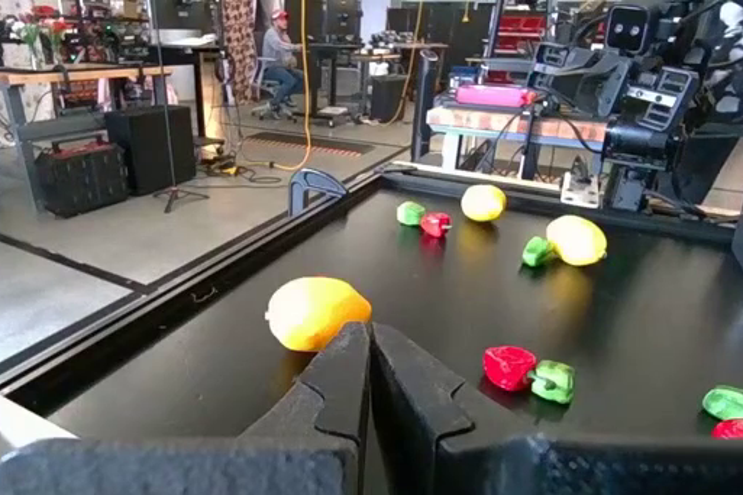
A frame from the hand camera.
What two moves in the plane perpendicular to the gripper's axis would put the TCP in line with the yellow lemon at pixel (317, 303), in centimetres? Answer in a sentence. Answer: Go 1.9 cm left and 8.9 cm down.
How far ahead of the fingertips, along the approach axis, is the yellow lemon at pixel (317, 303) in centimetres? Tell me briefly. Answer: Roughly 21.8 cm ahead of the tips.
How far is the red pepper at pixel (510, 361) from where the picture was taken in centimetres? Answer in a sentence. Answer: It's 33.0 cm away.
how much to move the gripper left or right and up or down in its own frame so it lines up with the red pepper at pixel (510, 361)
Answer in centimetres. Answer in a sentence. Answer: It's 11.7 cm right and 12.1 cm down in the gripper's frame.
